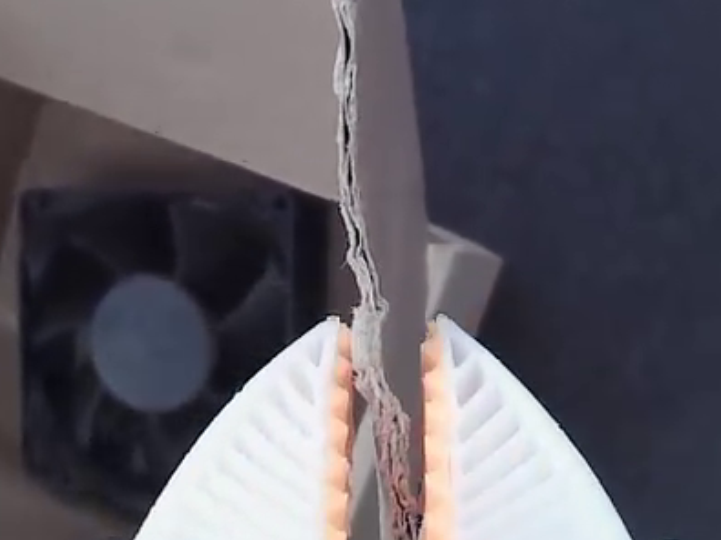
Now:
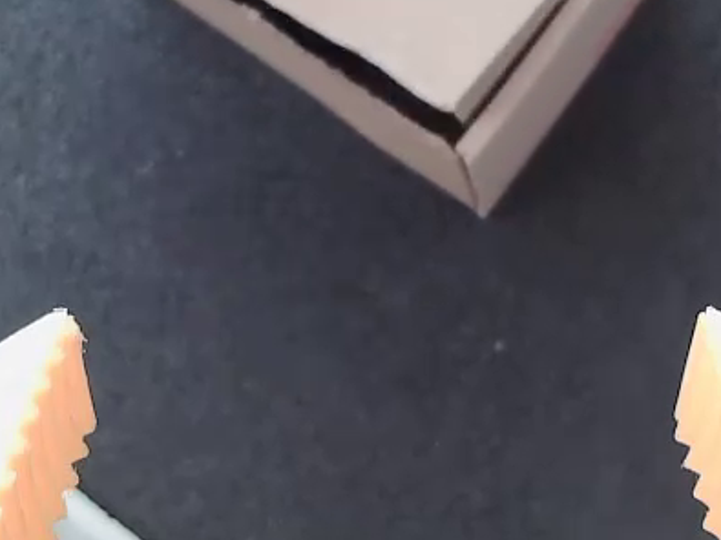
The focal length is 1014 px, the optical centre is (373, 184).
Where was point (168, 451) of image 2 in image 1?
out of view
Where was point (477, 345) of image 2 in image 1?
out of view
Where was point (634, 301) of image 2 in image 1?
out of view
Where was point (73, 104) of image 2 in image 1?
out of view
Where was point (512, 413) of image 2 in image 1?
out of view
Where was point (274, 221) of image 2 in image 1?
out of view
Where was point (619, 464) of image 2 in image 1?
out of view
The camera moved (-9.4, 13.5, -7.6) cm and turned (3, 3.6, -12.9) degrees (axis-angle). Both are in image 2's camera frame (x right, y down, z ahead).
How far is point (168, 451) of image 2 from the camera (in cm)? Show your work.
Same point in image 1: out of view, so can't triangulate
Depth by eye: about 35.8 cm
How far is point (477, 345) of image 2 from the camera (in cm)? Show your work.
Same point in image 1: out of view, so can't triangulate
Depth by eye: about 35.0 cm
